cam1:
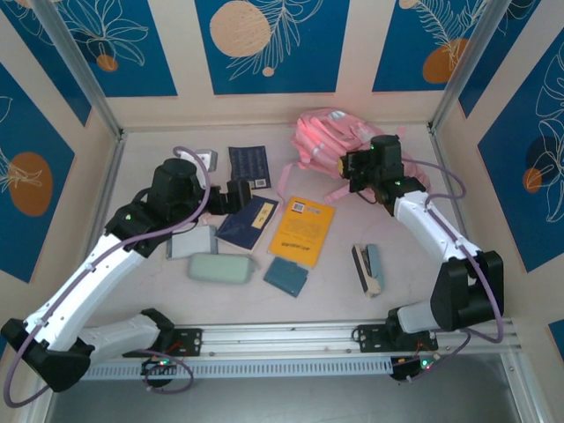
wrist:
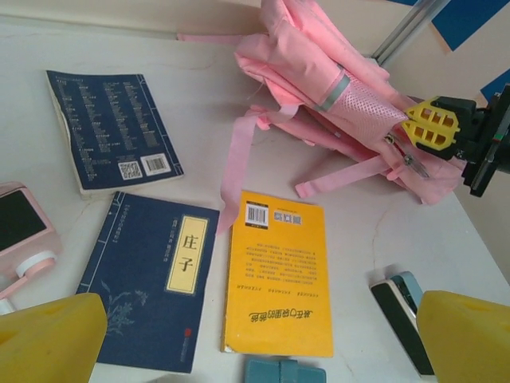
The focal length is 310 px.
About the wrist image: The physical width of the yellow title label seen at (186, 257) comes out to 1.2 inches.
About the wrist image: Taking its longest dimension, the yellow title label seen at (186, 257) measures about 3.6 inches.
